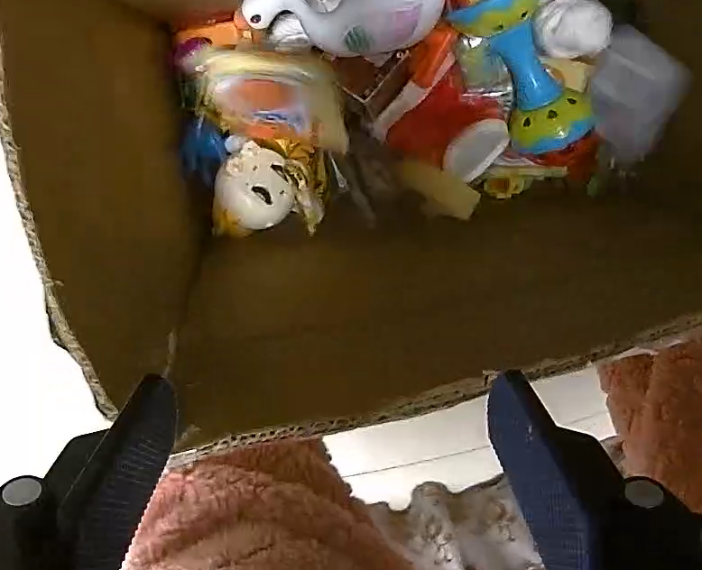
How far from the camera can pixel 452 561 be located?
0.639 m

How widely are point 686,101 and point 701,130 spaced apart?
2.5cm

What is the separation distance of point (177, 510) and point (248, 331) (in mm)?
101

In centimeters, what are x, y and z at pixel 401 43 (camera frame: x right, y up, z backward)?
(3.3, 15.3, -33.0)

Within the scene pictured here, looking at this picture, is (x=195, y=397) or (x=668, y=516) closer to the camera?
(x=668, y=516)

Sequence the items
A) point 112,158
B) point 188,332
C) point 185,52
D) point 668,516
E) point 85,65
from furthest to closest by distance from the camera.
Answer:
point 185,52
point 188,332
point 112,158
point 85,65
point 668,516

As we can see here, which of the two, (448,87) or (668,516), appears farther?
(448,87)

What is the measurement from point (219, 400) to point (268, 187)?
19.1 centimetres

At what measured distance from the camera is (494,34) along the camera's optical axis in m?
0.316

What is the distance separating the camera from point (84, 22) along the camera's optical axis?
0.652 ft

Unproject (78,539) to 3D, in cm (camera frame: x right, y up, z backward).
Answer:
(-4.0, -3.8, -6.9)

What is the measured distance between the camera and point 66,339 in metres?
0.174

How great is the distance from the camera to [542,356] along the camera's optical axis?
217 mm

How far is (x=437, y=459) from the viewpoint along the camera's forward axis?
2.500 ft

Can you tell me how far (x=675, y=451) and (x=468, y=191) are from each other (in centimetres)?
22.6

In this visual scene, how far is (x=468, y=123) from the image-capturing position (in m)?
0.358

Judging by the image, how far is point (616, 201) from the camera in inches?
15.53

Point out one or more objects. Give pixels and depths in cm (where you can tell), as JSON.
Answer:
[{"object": "white swan toy", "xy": [377, 13], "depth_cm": 31.0}, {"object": "clear plastic box", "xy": [639, 95]}, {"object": "yellow snack packet", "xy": [273, 99], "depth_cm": 35.3}]
